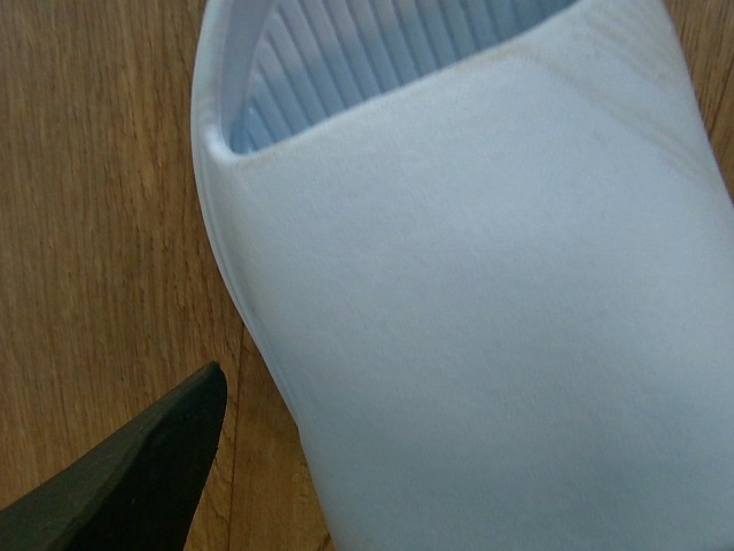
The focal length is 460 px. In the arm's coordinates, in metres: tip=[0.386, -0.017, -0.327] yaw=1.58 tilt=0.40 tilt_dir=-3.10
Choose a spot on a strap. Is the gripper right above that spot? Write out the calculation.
Strap: pixel (482, 323)
Spot straight below the gripper: (405, 378)
Error right in the image ≈ 0.007 m
Error up in the image ≈ 0.021 m
Image right, in the arm's axes = (cos(yaw), sin(yaw)) = (cos(1.58), sin(1.58)) = (-0.009, 1.000)
Image up, in the arm's axes = (-sin(yaw), cos(yaw)) = (-1.000, -0.009)
Move = error right × image right + error up × image up = 0.007 × (-0.009, 1.000) + 0.021 × (-1.000, -0.009) = (-0.021, 0.007) m
Goal = tip + move = (0.386, -0.017) + (-0.021, 0.007) = (0.365, -0.010) m
Length of the move = √((-0.021)² + 0.007²) = 0.022 m
Lined up (within 0.02 m)? 0.022 ≥ 0.02, so no
